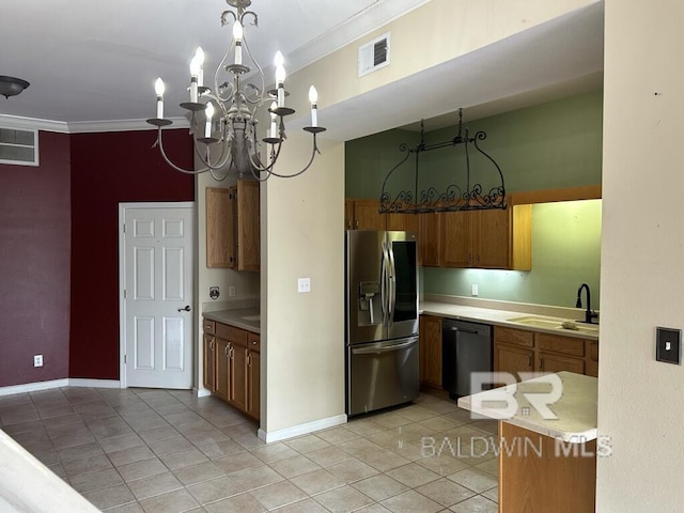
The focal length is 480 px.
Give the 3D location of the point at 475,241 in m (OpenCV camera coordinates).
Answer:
(1.36, -0.16, 4.91)

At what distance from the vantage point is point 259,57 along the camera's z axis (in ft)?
10.9

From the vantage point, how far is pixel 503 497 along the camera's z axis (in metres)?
2.03

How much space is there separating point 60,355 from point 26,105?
2.62 meters

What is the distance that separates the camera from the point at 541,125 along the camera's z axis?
461cm

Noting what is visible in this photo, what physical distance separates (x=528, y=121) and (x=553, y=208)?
3.00 feet

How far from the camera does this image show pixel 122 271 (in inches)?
206

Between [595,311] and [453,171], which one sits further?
[453,171]

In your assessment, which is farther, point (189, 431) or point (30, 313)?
point (30, 313)

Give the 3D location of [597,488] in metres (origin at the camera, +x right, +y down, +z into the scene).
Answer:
(0.90, 0.82, 1.69)

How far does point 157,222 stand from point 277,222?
205 centimetres

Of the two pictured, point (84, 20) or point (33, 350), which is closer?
point (84, 20)

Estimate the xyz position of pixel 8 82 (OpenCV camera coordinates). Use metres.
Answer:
(-2.60, -1.35, 3.74)

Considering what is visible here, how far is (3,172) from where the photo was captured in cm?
495

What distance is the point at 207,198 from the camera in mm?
4965

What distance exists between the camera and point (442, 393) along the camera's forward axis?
4.94 m

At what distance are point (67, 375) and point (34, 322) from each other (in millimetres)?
695

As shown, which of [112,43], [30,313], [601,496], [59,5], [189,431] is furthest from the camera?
[30,313]

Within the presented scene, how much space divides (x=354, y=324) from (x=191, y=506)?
1.91 metres

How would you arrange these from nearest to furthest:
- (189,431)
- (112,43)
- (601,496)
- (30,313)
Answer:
(601,496) < (112,43) < (189,431) < (30,313)

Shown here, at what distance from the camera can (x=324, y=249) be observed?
4062 mm

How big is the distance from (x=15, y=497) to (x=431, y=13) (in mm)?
2455

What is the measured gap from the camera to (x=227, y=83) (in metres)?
2.27
